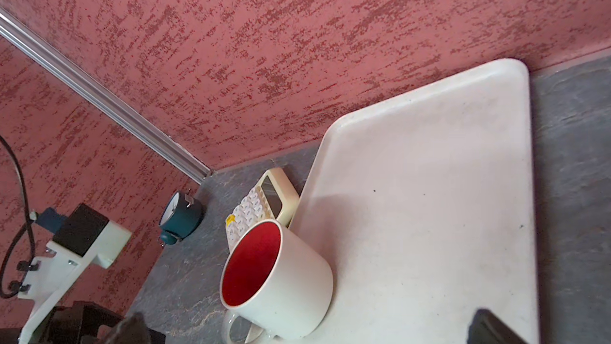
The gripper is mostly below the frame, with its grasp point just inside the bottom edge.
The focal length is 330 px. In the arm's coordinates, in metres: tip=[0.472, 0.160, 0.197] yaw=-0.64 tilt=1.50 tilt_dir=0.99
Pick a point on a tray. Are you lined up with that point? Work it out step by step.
Tray: at (417, 217)
Where the gripper would land, going straight down: below the picture
Error right in the picture ≈ 0.000 m
Error up in the picture ≈ 0.174 m
Picture right, in the arm's axes = (cos(yaw), sin(yaw)) = (cos(-0.64), sin(-0.64)) = (0.802, -0.597)
Picture up, in the arm's axes = (-sin(yaw), cos(yaw)) = (0.597, 0.802)
Move = error right × picture right + error up × picture up = 0.000 × (0.802, -0.597) + 0.174 × (0.597, 0.802) = (0.104, 0.140) m
New position = tip + move = (0.472, 0.160) + (0.104, 0.140) = (0.576, 0.300) m
Distance to move = √(0.104² + 0.140²) = 0.174 m
Lined up (within 0.02 m)? 0.174 ≥ 0.02, so no
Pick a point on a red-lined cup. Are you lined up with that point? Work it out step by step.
Red-lined cup: at (275, 290)
Where the gripper would land, going straight down: below the picture
Error right in the picture ≈ -0.119 m
Error up in the picture ≈ 0.122 m
Picture right, in the arm's axes = (cos(yaw), sin(yaw)) = (cos(-0.64), sin(-0.64)) = (0.802, -0.597)
Picture up, in the arm's axes = (-sin(yaw), cos(yaw)) = (0.597, 0.802)
Move = error right × picture right + error up × picture up = -0.119 × (0.802, -0.597) + 0.122 × (0.597, 0.802) = (-0.023, 0.169) m
New position = tip + move = (0.472, 0.160) + (-0.023, 0.169) = (0.449, 0.329) m
Distance to move = √((-0.023)² + 0.169²) = 0.171 m
Lined up (within 0.02 m)? 0.171 ≥ 0.02, so no
